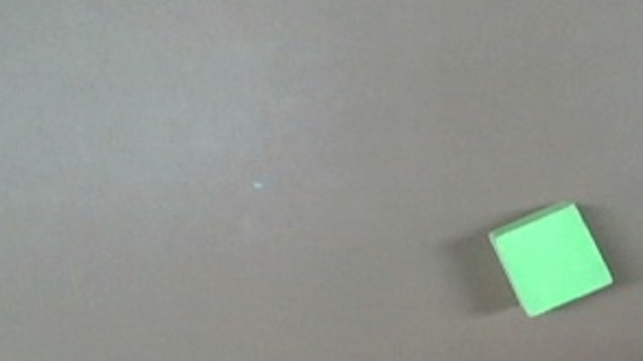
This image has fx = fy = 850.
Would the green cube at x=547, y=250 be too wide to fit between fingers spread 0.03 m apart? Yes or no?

yes

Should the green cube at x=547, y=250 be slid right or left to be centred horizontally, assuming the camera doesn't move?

left

